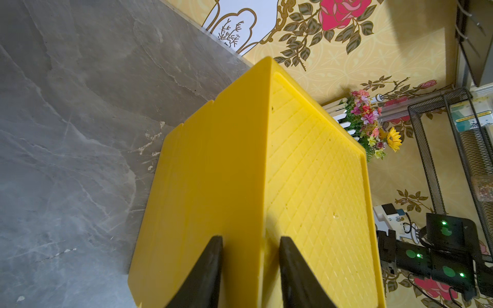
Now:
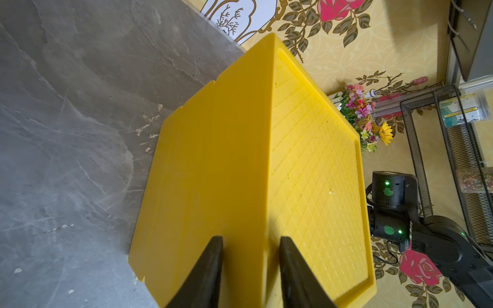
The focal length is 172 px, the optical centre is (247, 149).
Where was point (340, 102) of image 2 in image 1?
[344, 109]
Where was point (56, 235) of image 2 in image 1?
[59, 260]
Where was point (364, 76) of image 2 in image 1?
[369, 82]
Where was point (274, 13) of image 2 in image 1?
[275, 25]
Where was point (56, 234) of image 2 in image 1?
[59, 260]
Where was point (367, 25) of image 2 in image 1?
[371, 32]
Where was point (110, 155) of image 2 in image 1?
[112, 175]
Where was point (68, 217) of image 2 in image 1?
[70, 241]
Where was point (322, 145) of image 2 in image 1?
[325, 168]
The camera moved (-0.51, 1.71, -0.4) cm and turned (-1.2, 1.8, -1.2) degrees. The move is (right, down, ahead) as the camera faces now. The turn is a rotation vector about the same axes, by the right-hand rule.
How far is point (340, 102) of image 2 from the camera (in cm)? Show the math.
Match in image 1: (344, 109)
Lens distortion: small
With the camera's turn undone = (344, 109) rotated by (1.2, -1.8, 1.2) degrees = (338, 108)
Parallax in y = 108 - 102 = 6 px, too small to triangulate
Depth by eye ≈ 56.8 cm
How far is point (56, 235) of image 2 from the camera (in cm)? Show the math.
Match in image 1: (59, 260)
Lens distortion: small, but non-square pixels can throw off triangulation
Depth by eye ≈ 18.2 cm
